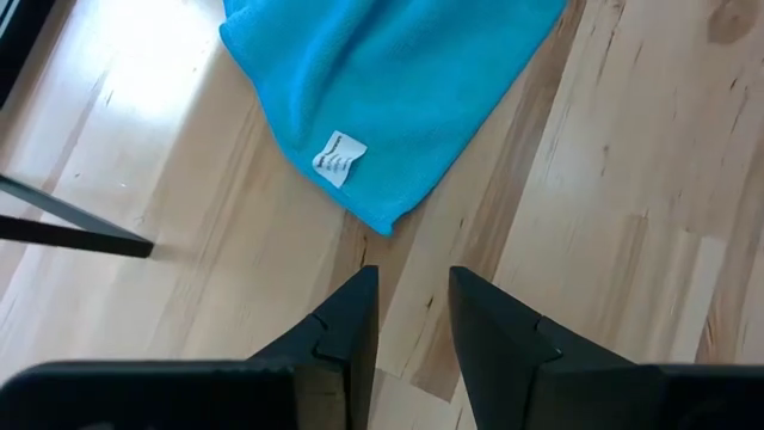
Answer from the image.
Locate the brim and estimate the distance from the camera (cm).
I can't see the brim here.
